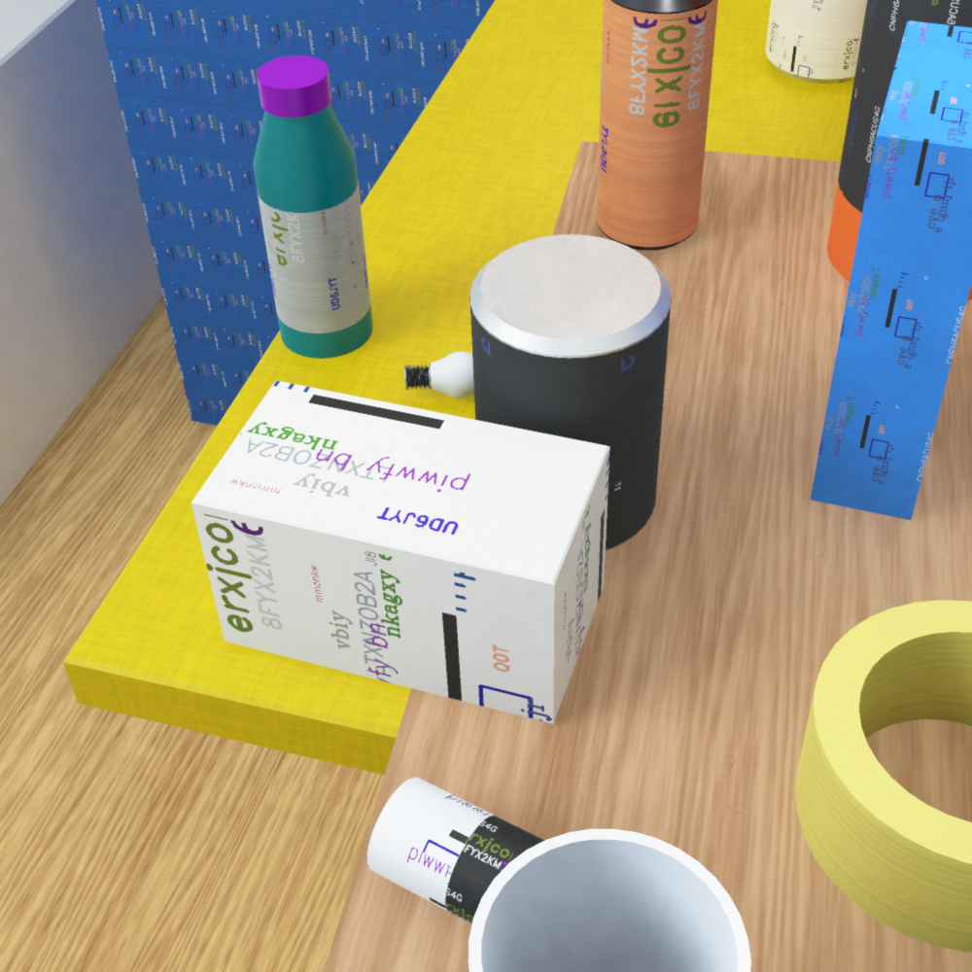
Find the distance between the bulb at (444, 375) and the camera.
(A) 63 cm
(B) 29 cm
(C) 136 cm
(A)
Find the distance between the can at (577, 357) and the camera.
(A) 49 cm
(B) 133 cm
(C) 81 cm
(D) 218 cm
(A)
Find the distance between the box at (408, 546) and the camera.
(A) 87 cm
(B) 161 cm
(C) 47 cm
(D) 300 cm
(C)
Find the distance between the spot at pixel (822, 787) and the camera.
(A) 44 cm
(B) 26 cm
(C) 15 cm
(D) 9 cm
(A)
Find the distance between the spot at pixel (824, 76) and the camera.
(A) 180 cm
(B) 390 cm
(C) 84 cm
(D) 39 cm
(C)
Find the distance between the spot at pixel (573, 664) and the camera.
(A) 197 cm
(B) 52 cm
(C) 101 cm
(D) 383 cm
(B)
The bulb at (444, 375) from the can at (577, 357), distance?
(A) 67 cm
(B) 144 cm
(C) 31 cm
(D) 15 cm
(D)
